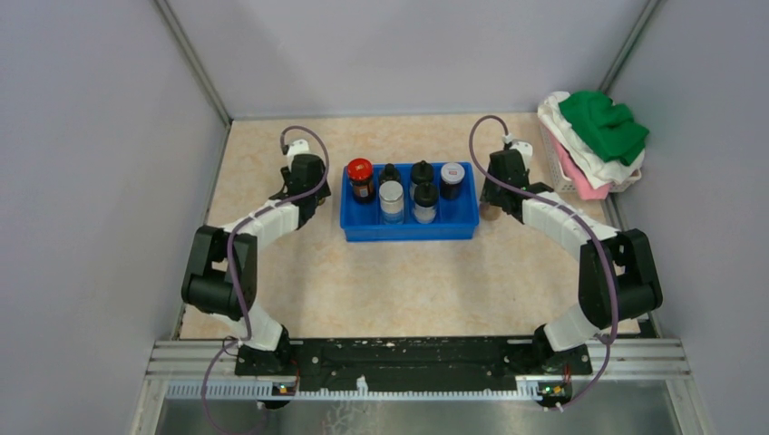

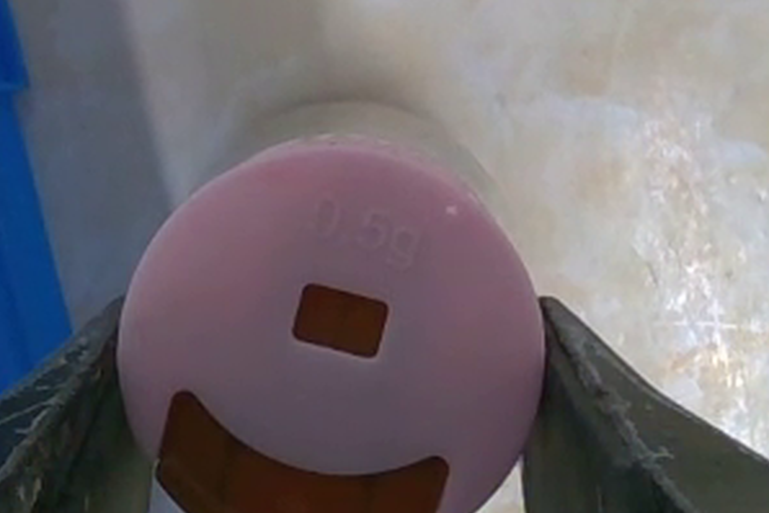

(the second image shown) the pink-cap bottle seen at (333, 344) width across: 4.7 cm.
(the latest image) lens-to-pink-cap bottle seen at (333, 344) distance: 11.8 cm.
